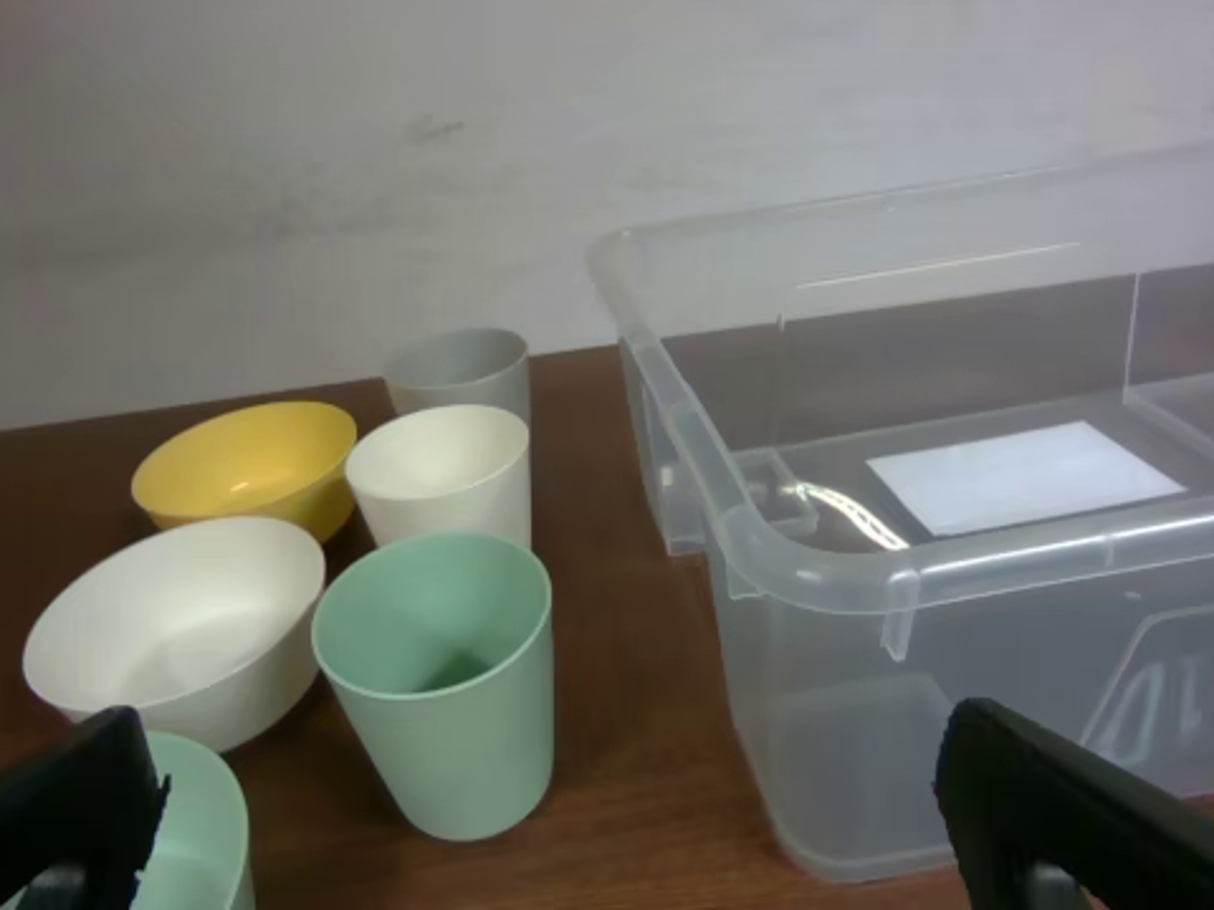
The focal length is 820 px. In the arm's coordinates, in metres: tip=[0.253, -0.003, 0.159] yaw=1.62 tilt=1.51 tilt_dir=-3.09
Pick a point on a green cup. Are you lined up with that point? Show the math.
Green cup: at (433, 635)
Going straight down, the gripper lands: below the picture
Gap right in the picture ≈ -0.058 m
Gap up in the picture ≈ 0.159 m
Picture right, in the arm's axes = (cos(yaw), sin(yaw)) = (cos(1.62), sin(1.62)) = (-0.049, 0.999)
Picture up, in the arm's axes = (-sin(yaw), cos(yaw)) = (-0.999, -0.049)
Move = gap right · picture right + gap up · picture up = -0.058 · (-0.049, 0.999) + 0.159 · (-0.999, -0.049) = (-0.156, -0.066) m
Goal = tip + move = (0.253, -0.003) + (-0.156, -0.066) = (0.097, -0.069) m
Length of the move = √((-0.156)² + (-0.066)²) = 0.169 m
Lined up (within 0.02 m)? 0.169 ≥ 0.02, so no
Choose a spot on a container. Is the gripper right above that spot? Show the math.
Container: at (1035, 357)
Going straight down, the gripper lands: below the picture
Gap right in the picture ≈ 0.248 m
Gap up in the picture ≈ 0.345 m
Picture right, in the arm's axes = (cos(yaw), sin(yaw)) = (cos(1.62), sin(1.62)) = (-0.049, 0.999)
Picture up, in the arm's axes = (-sin(yaw), cos(yaw)) = (-0.999, -0.049)
Move = gap right · picture right + gap up · picture up = 0.248 · (-0.049, 0.999) + 0.345 · (-0.999, -0.049) = (-0.357, 0.231) m
Goal = tip + move = (0.253, -0.003) + (-0.357, 0.231) = (-0.104, 0.228) m
Length of the move = √((-0.357)² + 0.231²) = 0.425 m
Lined up (within 0.02 m)? 0.425 ≥ 0.02, so no
